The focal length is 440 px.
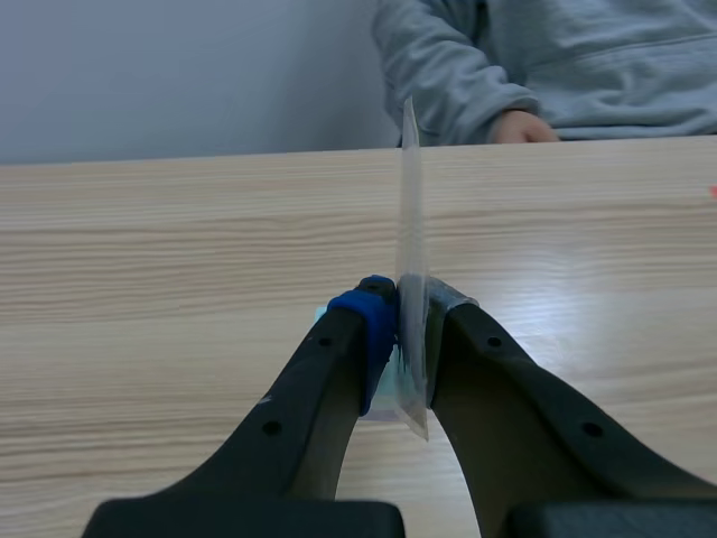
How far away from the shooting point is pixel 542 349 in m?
0.24

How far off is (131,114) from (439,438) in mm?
670

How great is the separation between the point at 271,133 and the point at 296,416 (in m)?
0.78

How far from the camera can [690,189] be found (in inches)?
12.72

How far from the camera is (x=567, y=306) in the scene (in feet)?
0.86

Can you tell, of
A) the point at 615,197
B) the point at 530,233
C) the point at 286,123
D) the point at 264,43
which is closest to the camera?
the point at 530,233

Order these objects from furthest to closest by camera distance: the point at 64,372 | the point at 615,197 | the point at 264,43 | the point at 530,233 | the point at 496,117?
the point at 264,43, the point at 496,117, the point at 615,197, the point at 530,233, the point at 64,372

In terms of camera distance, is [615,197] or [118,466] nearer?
[118,466]

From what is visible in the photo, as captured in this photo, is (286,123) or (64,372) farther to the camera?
(286,123)

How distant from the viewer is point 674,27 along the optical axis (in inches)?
20.64

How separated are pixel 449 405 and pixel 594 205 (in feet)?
0.87

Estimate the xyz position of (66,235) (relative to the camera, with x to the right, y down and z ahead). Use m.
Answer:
(-0.204, -0.029, 0.300)

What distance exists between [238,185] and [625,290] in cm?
27.3

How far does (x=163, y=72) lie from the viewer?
64.1 centimetres

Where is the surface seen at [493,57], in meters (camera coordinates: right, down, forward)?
(0.170, -0.286, 0.565)

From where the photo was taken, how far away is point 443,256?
0.937ft

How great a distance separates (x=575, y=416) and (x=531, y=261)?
0.23 meters

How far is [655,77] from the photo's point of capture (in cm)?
52.1

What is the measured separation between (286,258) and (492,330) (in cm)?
20.3

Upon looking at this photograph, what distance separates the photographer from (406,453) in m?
0.21

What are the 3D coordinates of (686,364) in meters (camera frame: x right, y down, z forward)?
(0.177, 0.047, 0.237)

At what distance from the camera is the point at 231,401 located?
22.6 cm

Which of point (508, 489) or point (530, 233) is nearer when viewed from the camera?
point (508, 489)
